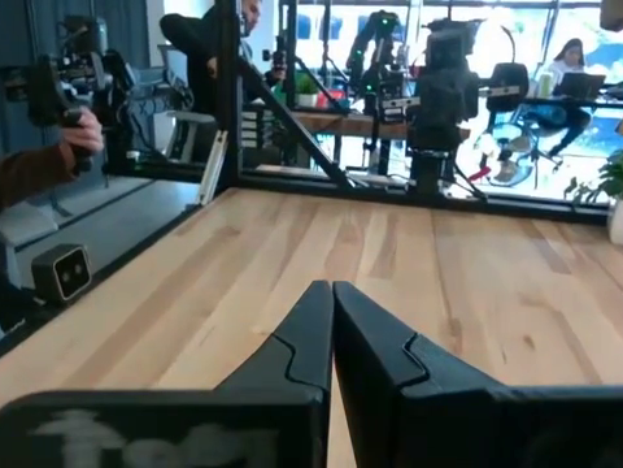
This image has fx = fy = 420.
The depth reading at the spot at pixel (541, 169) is 147.2 in.
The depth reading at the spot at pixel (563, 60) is 143.1 in.
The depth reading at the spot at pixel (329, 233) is 24.5 in.
